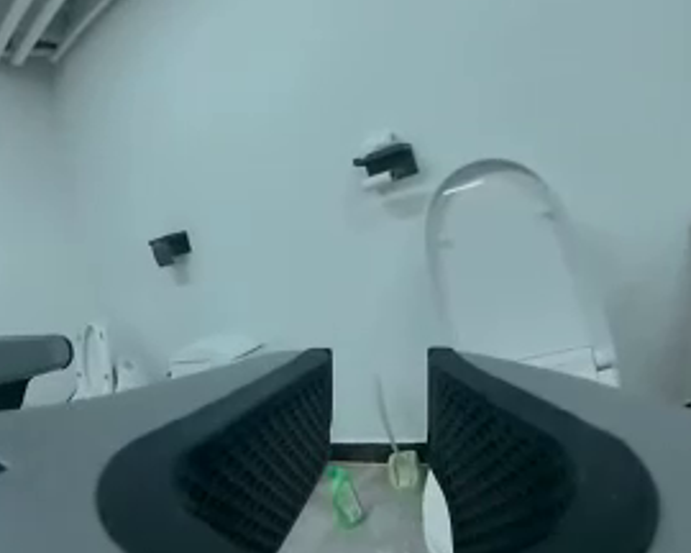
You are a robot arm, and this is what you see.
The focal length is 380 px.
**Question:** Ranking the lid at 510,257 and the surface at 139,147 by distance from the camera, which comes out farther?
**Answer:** surface at 139,147

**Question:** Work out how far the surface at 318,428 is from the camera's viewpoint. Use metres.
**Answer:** 0.115

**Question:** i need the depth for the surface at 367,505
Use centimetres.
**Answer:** 126.6

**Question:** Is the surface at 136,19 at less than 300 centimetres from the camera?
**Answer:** Yes

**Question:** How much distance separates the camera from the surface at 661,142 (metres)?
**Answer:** 0.791

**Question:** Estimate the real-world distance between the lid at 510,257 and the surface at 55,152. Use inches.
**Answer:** 104.1

